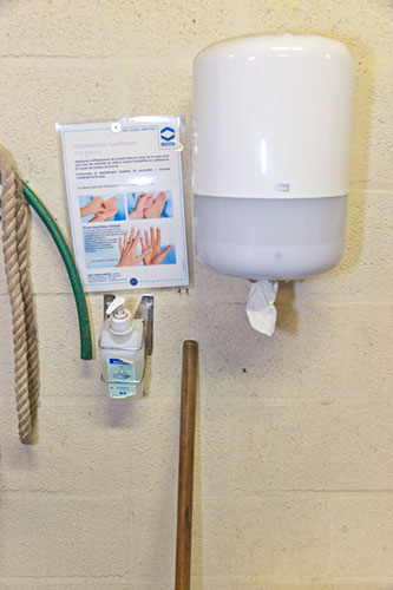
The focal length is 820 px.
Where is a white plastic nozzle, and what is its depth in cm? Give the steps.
Position in the image: (119, 316)
Endpoints: (115, 299), (123, 333)
Size in pixels = sqrt((123 - 115)**2 + (333 - 299)**2) = 35 px
Physical size ~ 6.4 cm
Distance = focal length * physical size / size in pixels = 820 * 6.4 / 35 = 149.9 cm
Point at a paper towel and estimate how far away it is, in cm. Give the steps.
Position in the image: (262, 306)
Endpoints: (262, 333), (263, 281)
Size in pixels = sqrt((263 - 262)**2 + (333 - 281)**2) = 52 px
Physical size ~ 9.1 cm
Distance = focal length * physical size / size in pixels = 820 * 9.1 / 52 = 143.5 cm
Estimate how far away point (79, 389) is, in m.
1.616
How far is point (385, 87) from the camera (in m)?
1.486
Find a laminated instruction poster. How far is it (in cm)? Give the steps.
Position in the image: (126, 202)
Endpoints: (118, 120), (136, 288)
Size in pixels = sqrt((136 - 118)**2 + (288 - 120)**2) = 169 px
Physical size ~ 31.4 cm
Distance = focal length * physical size / size in pixels = 820 * 31.4 / 169 = 152.4 cm
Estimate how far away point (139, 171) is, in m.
1.517
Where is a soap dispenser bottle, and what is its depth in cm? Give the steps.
Position in the image: (123, 352)
Endpoints: (118, 297), (125, 397)
Size in pixels = sqrt((125 - 118)**2 + (397 - 297)**2) = 100 px
Physical size ~ 18.3 cm
Distance = focal length * physical size / size in pixels = 820 * 18.3 / 100 = 150.1 cm
